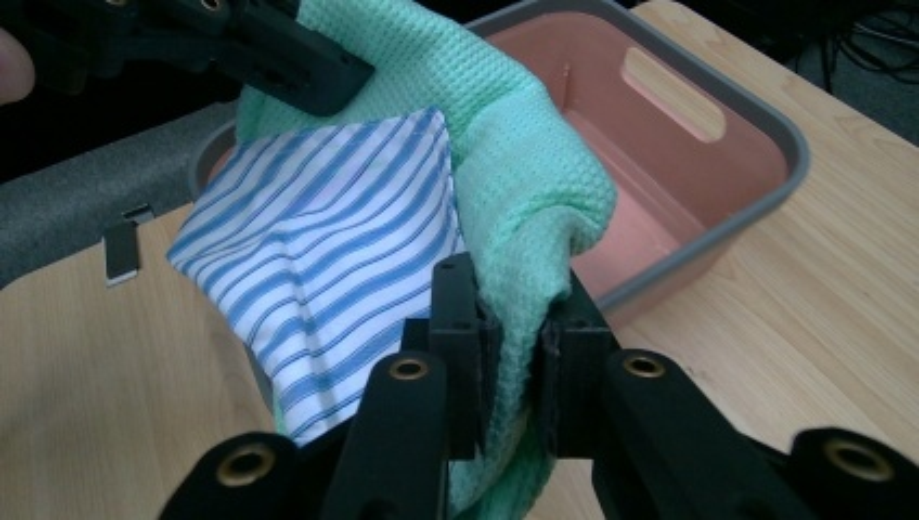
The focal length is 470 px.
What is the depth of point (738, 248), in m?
0.295
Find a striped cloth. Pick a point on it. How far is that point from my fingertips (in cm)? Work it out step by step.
Where the fingertips would meet: at (495, 287), depth ≈ 11.2 cm
Striped cloth: at (319, 230), depth ≈ 13.9 cm
Ahead = object depth - fingertip depth = 13.9 - 11.2 = 2.7 cm
Right of the fingertips ≈ -5.0 cm
Down from the fingertips ≈ -1.5 cm
Distance = √(ahead² + right² + down²) = √(2.7² + (-5.0)² + (-1.5)²) = 5.9 cm
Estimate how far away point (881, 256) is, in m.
0.285
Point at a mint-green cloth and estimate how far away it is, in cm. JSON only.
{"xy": [534, 189], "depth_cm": 9.3}
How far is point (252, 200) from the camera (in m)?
0.144
